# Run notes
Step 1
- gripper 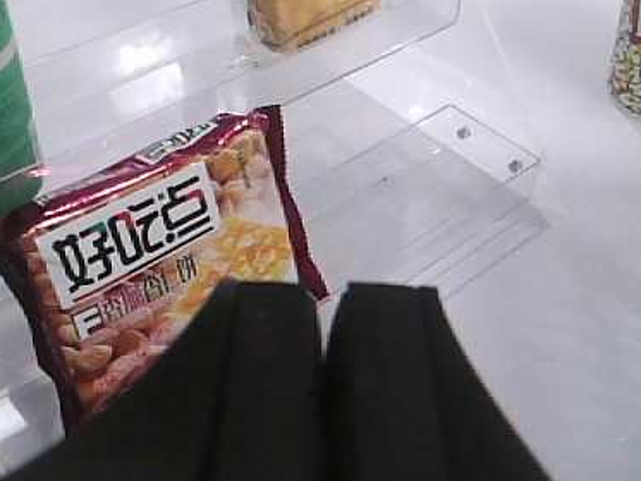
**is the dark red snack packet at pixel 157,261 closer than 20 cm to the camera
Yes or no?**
no

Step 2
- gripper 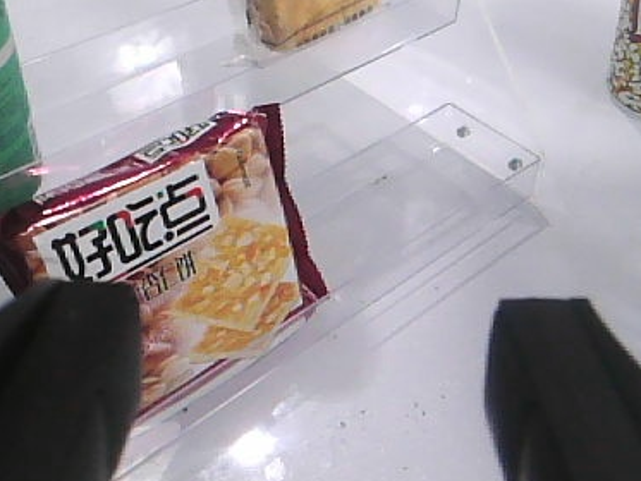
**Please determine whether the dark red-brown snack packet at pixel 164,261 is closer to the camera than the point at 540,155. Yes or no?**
yes

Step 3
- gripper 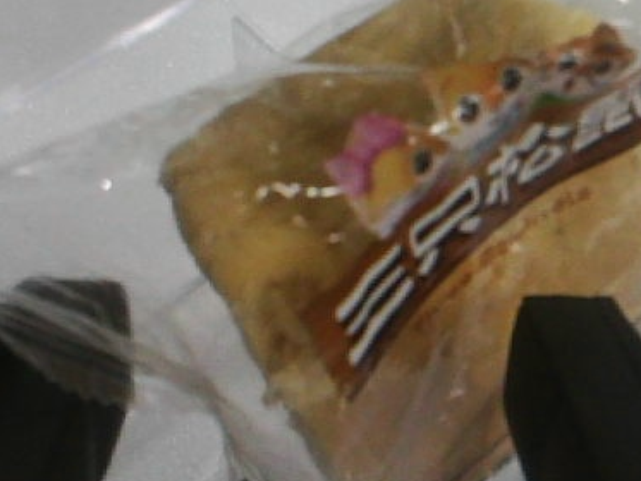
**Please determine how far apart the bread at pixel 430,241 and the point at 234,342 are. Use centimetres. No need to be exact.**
My estimate is 8 cm.

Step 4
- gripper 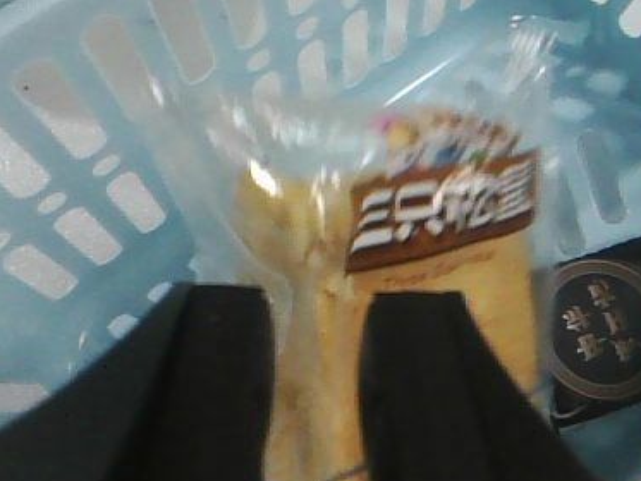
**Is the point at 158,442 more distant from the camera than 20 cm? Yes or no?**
no

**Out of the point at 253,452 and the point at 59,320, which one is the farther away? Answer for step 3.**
The point at 253,452 is further away.

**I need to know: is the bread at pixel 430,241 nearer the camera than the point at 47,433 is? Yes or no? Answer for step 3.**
no

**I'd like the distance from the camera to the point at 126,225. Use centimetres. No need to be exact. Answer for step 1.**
Around 36 cm.

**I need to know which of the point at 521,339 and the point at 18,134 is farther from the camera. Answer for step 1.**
Farther: the point at 521,339

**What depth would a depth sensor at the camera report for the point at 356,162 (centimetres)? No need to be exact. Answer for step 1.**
The depth is 57 cm.

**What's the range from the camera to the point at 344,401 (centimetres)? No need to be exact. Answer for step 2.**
Looks like 44 cm.

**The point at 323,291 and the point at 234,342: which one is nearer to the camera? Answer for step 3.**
The closer one is the point at 323,291.

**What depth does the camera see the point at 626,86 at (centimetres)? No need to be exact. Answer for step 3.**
Close to 11 cm.

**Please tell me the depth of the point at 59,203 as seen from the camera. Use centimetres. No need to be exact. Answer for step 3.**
I'd say 31 cm.

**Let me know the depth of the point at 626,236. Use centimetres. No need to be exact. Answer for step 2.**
52 cm from the camera.

